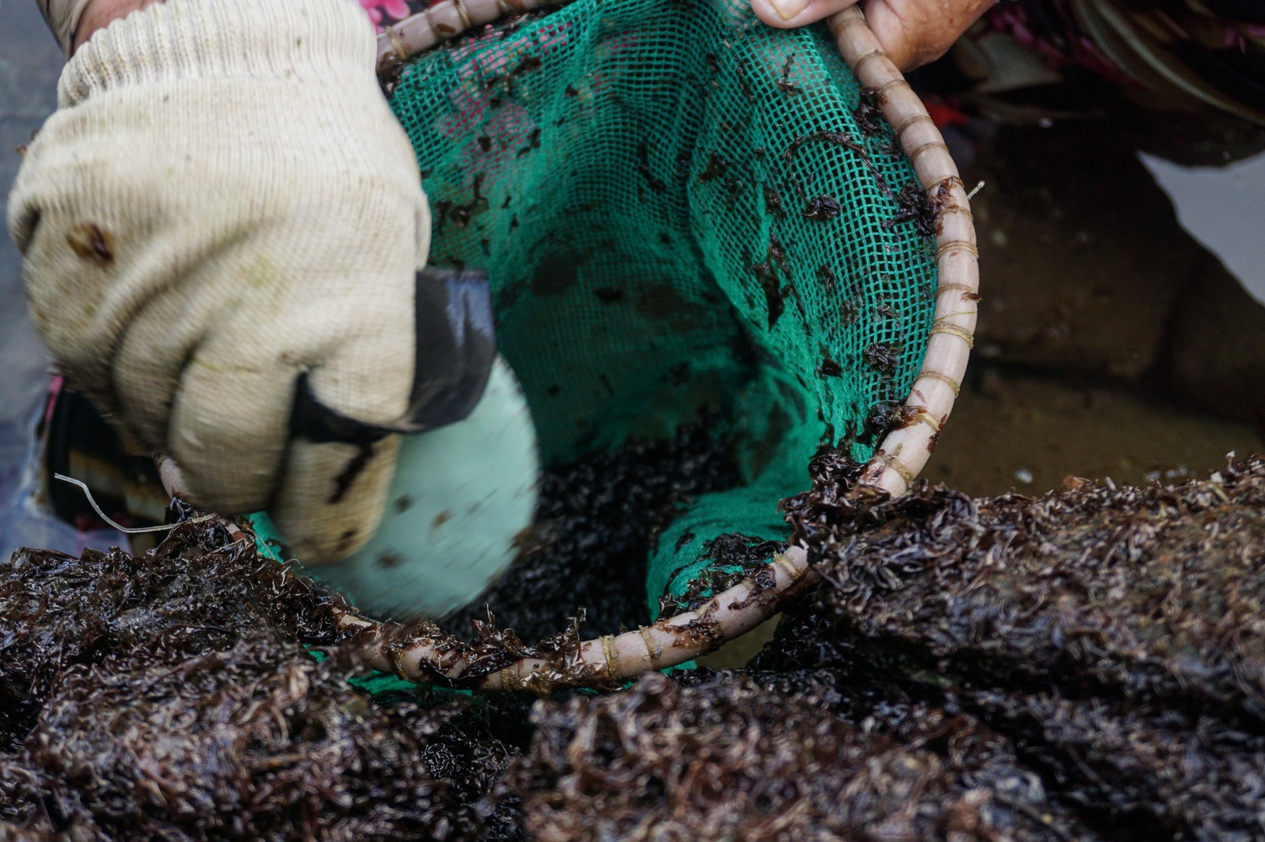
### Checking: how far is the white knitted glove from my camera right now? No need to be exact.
34 cm.

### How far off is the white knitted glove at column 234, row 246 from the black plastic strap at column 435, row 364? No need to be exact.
6 cm.

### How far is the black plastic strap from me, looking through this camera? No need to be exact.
37 cm.

